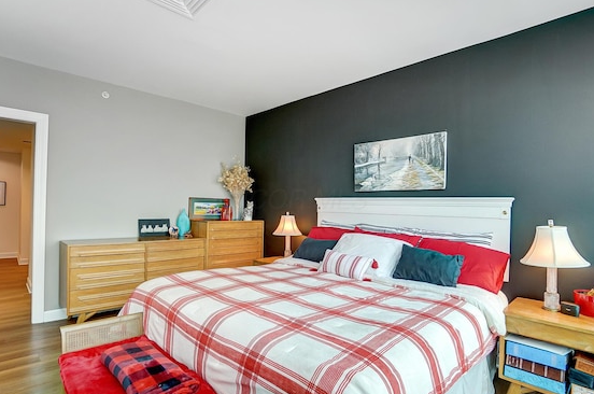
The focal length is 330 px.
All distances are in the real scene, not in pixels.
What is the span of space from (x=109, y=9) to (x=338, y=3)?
1636 millimetres

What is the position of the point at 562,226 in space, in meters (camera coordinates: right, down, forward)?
(1.83, 0.20, 2.25)

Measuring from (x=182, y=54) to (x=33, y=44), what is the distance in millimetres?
1277

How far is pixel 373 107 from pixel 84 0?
264 centimetres

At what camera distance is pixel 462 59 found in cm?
287

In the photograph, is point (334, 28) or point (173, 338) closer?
point (173, 338)

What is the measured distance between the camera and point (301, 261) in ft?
10.5

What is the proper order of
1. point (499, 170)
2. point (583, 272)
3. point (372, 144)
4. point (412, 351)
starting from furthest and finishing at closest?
point (372, 144), point (499, 170), point (583, 272), point (412, 351)

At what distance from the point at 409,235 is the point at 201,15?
2458mm

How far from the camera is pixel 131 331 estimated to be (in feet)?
6.78

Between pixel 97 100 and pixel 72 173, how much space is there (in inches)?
34.6

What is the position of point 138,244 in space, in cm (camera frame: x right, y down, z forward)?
(-171, 52, 353)

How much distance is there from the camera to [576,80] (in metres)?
2.32

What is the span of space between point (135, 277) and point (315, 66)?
2.91 m

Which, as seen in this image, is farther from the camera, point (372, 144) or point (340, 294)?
point (372, 144)

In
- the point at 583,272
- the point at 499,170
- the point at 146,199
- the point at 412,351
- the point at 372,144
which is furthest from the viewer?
the point at 146,199

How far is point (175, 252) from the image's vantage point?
383 cm

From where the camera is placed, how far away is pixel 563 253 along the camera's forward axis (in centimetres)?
203

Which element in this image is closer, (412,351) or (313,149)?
(412,351)

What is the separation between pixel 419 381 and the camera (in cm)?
126

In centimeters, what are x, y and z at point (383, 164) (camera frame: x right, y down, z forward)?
(90, -34, 339)

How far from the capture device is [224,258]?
4.26m

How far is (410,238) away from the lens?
288cm
